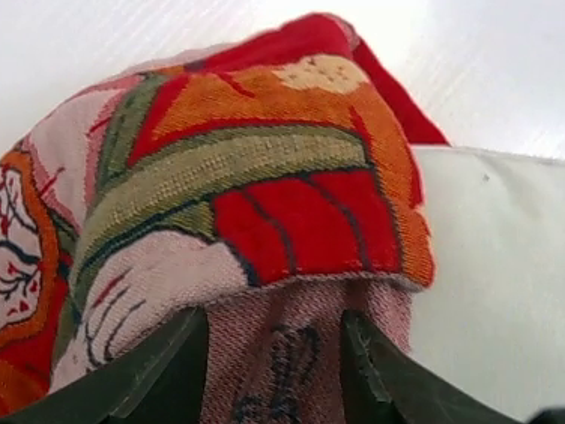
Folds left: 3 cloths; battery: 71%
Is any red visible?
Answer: Yes
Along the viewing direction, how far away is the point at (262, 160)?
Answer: 6.5 inches
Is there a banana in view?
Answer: No
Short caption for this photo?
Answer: Colourful patterned cloth near a black gripper
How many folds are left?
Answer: 3 cloths
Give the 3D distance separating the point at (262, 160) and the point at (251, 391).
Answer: 2.5 inches
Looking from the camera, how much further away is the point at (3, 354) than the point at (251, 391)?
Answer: 3.0 inches
